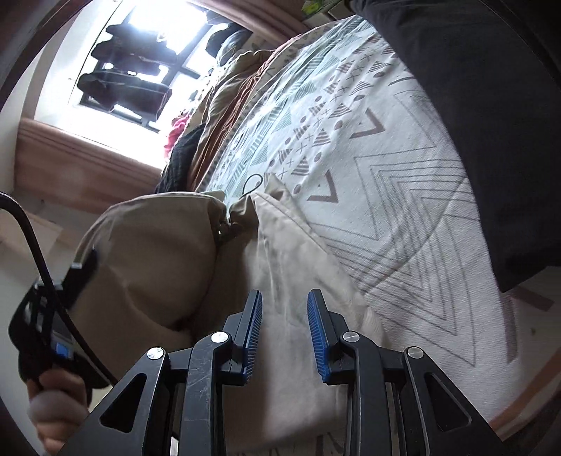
1. depth of the surface at (159, 139)
In centimetres, please. No need to be exact. Just the number.
193
2. By how much does the camera's distance to the surface at (325, 107) exceed its distance to the surface at (368, 258) (centimetres)? No need to be exact. Just the number.
11
3. So how far away from us is the surface at (365, 92) in this picture (centimetres)? No need to be exact. Just the number.
20
4. How far does the surface at (202, 104) sit from the surface at (145, 126) (centimetres)? No need to be exact. Just the number.
120
5. How far into the scene is the surface at (145, 126), counting from the camera (centimetres)? No need to be exact. Just the number.
185
